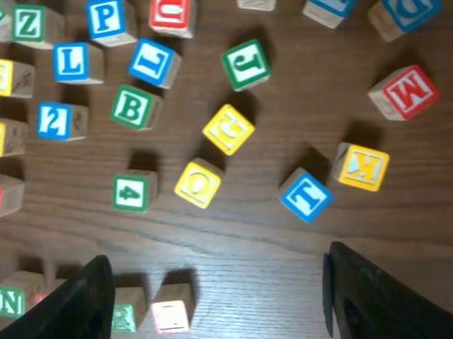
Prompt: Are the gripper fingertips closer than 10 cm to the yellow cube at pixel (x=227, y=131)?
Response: nope

